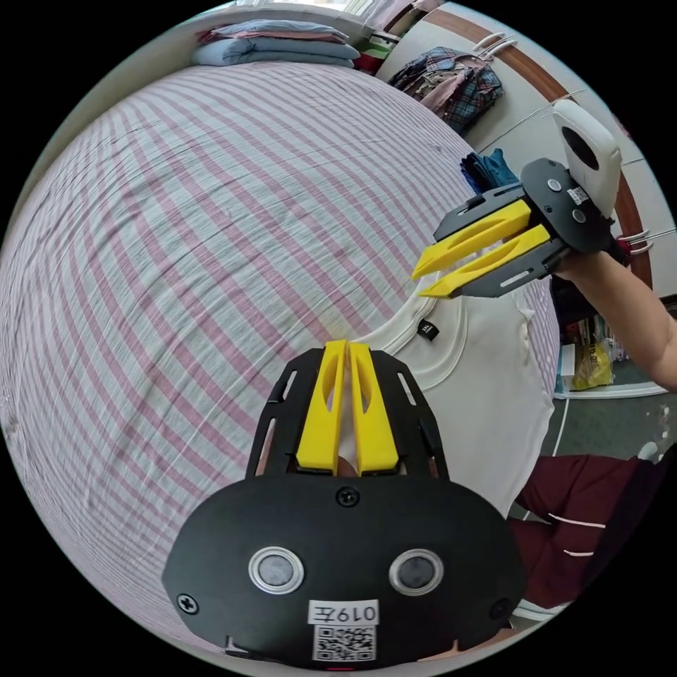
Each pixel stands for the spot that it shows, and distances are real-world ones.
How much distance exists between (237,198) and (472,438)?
0.483 meters

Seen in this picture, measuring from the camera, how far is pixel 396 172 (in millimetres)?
273

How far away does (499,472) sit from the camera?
30.8 cm

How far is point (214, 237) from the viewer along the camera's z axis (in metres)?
0.166

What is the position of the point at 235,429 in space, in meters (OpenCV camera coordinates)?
(-0.104, 0.086, 0.169)

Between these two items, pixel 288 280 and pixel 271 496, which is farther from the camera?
pixel 288 280

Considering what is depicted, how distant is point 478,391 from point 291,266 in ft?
1.103

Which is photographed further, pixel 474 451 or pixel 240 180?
pixel 474 451

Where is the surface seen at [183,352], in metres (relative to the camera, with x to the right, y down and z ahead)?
(-0.150, 0.009, 0.153)

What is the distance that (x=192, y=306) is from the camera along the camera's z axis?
15.7 centimetres

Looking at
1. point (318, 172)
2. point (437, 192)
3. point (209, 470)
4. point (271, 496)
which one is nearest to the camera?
point (271, 496)

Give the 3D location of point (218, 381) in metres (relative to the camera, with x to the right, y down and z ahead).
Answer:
(-0.116, 0.037, 0.164)

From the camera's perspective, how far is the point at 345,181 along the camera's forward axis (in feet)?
0.749

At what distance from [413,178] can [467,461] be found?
52.1 centimetres

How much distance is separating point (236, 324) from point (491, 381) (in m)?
0.407

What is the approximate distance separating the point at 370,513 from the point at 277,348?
164mm

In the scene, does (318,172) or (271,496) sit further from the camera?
(318,172)

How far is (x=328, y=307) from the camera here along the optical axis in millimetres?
204

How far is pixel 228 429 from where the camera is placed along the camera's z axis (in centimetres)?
16.6

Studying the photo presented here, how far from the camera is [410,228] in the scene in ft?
0.869

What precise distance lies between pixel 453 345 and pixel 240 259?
0.294 m

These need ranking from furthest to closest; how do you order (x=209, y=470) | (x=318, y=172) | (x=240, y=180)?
(x=318, y=172)
(x=240, y=180)
(x=209, y=470)

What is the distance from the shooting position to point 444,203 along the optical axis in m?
0.312
